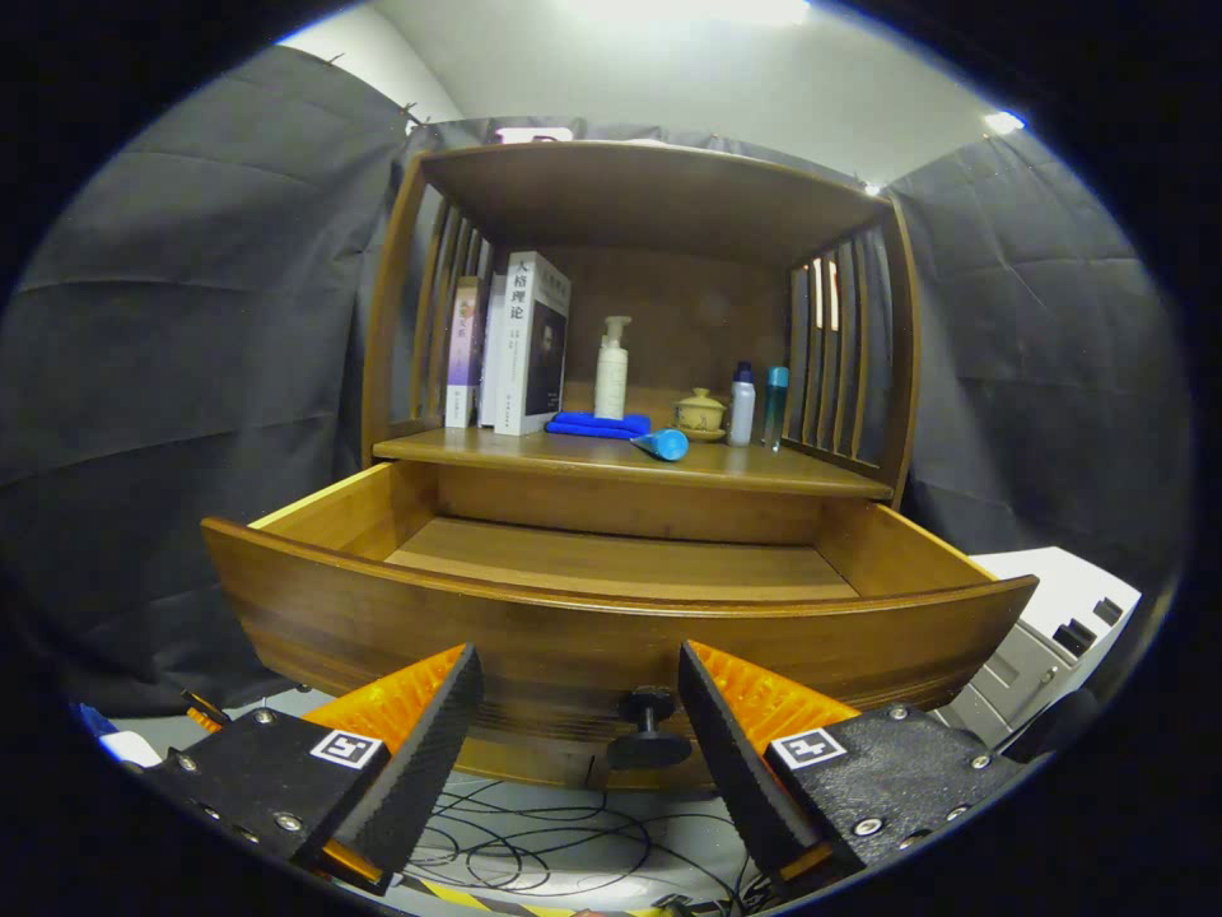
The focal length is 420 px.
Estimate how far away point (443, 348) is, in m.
0.49
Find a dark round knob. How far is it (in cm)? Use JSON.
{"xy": [654, 708], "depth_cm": 14.8}
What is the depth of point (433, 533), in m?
0.44
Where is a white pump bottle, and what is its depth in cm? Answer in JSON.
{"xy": [615, 358], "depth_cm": 56.2}
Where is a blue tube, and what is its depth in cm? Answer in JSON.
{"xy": [661, 443], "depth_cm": 38.5}
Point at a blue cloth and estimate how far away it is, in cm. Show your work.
Location: (582, 424)
Edge pixels: (548, 423), (649, 427)
Size in pixels = √((649 - 548)² + (427 - 423)²) = 101 px
Physical size ≈ 13.4 cm
Distance from the camera = focal length · physical size / size in pixels = 420 · 13.4 / 101 = 55.7 cm
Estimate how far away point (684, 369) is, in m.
0.66
